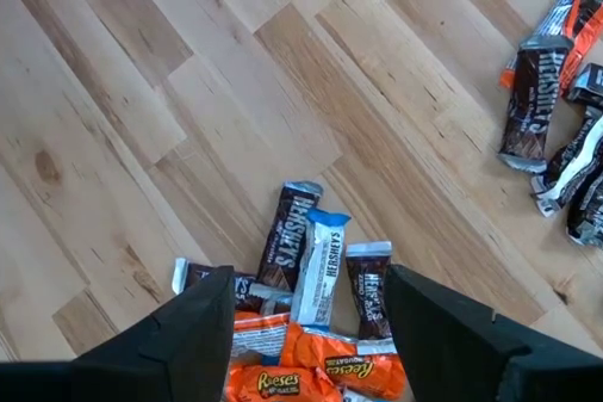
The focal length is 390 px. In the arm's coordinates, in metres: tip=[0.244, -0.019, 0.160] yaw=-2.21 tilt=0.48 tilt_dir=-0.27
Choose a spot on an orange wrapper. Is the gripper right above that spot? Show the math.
Orange wrapper: at (362, 368)
Where the gripper would land: (337, 263)
Error right in the picture ≈ 0.016 m
Error up in the picture ≈ -0.069 m
Picture right, in the arm's axes = (cos(yaw), sin(yaw)) = (cos(-2.21), sin(-2.21)) = (-0.597, -0.803)
Picture up, in the arm's axes = (-sin(yaw), cos(yaw)) = (0.803, -0.597)
Move = error right × picture right + error up × picture up = 0.016 × (-0.597, -0.803) + (-0.069) × (0.803, -0.597) = (-0.065, 0.028) m
Target = tip + move = (0.244, -0.019) + (-0.065, 0.028) = (0.179, 0.009) m
Length of the move = √((-0.065)² + 0.028²) = 0.071 m
Lined up (within 0.02 m)? 0.071 ≥ 0.02, so no
